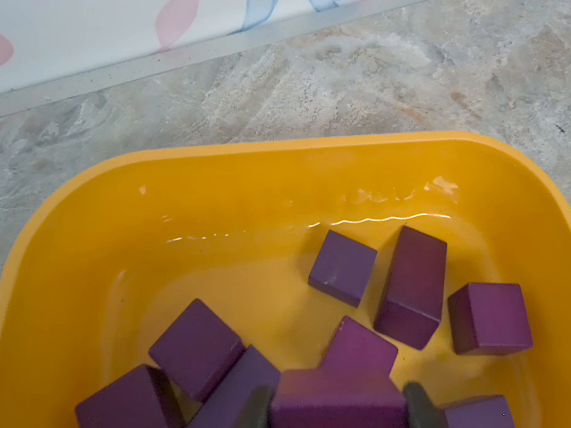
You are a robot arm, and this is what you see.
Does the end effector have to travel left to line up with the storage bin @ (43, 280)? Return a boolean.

true

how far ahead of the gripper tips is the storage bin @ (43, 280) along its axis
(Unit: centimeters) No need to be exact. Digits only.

6

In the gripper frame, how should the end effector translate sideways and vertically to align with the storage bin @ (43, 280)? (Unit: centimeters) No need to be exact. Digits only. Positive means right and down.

-12, 2

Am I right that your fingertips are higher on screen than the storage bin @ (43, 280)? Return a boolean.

false

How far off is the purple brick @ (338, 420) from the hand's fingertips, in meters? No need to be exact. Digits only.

0.02

